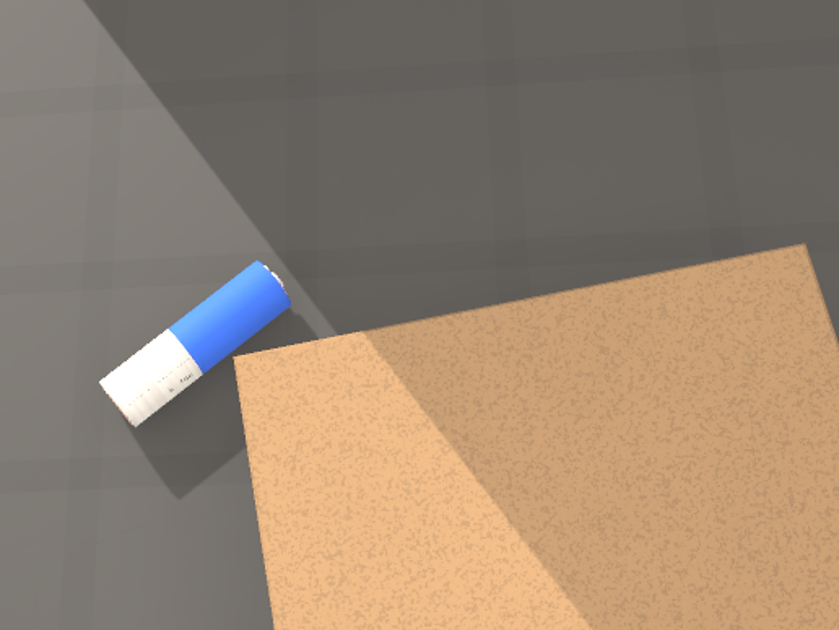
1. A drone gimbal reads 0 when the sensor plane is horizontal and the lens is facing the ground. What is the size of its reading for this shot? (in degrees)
23°
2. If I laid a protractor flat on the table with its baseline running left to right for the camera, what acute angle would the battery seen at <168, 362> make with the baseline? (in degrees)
40°
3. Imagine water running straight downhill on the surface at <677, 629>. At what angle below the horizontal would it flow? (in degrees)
0°
